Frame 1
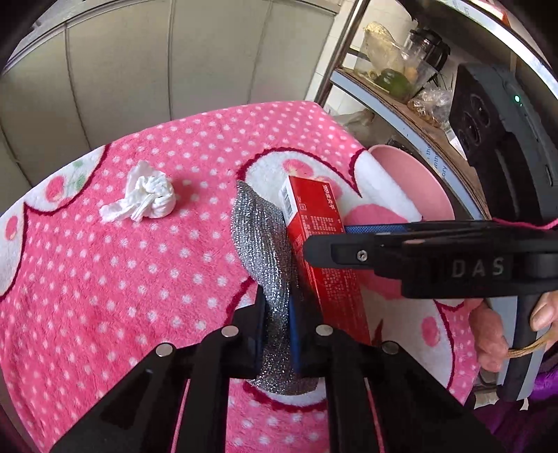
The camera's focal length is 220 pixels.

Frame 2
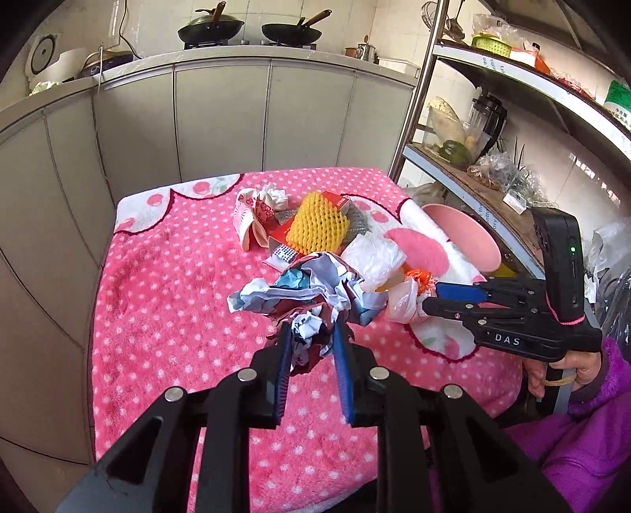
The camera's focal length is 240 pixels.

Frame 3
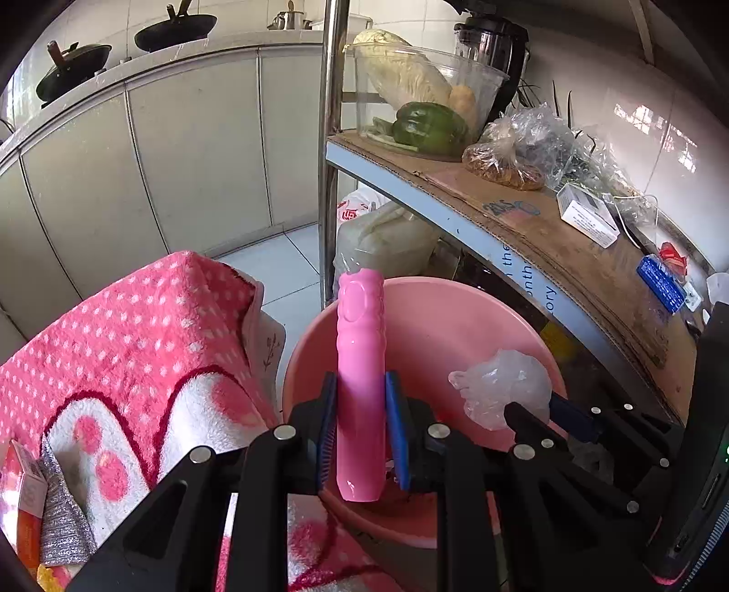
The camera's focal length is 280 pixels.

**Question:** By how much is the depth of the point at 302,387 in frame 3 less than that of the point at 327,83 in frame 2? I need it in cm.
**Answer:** 66.8 centimetres.

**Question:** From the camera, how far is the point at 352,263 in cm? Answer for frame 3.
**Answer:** Approximately 49.3 centimetres.

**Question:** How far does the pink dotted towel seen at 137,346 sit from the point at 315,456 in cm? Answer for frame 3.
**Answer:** Approximately 16.1 centimetres.

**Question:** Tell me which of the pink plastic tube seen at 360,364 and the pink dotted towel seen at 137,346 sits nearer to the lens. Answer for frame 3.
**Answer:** The pink plastic tube.

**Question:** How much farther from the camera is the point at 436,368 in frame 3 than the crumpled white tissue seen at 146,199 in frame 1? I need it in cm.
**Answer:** 19.0 centimetres.

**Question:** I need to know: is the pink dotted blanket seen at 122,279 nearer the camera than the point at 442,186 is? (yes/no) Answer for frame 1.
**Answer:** Yes.

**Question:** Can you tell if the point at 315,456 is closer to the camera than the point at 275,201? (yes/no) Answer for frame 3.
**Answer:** Yes.

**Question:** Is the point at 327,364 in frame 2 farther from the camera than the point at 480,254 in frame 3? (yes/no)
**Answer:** No.

